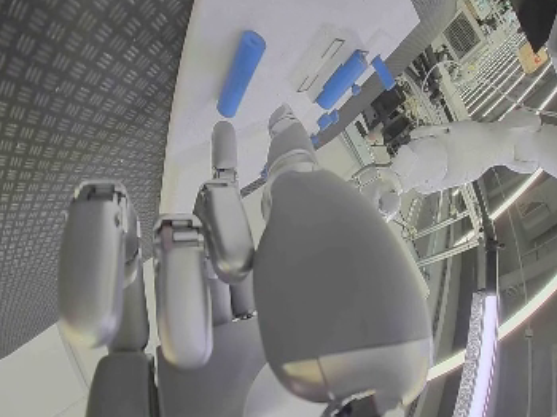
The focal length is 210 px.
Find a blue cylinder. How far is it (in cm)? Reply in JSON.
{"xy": [250, 48], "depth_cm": 10.4}
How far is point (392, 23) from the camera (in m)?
0.212
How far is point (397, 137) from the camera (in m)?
1.692
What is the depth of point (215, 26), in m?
0.094
